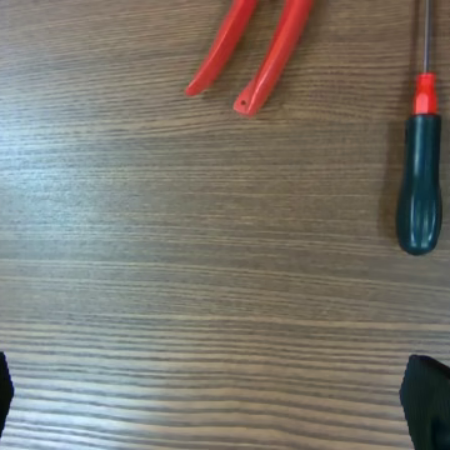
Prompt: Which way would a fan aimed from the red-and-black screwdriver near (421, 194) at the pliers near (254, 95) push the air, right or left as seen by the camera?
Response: left

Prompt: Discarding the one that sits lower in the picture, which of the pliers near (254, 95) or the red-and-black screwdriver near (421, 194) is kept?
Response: the pliers

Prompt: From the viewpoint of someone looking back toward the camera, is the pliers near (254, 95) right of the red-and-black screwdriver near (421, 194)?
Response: yes

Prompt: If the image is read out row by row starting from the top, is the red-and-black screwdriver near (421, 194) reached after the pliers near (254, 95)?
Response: yes

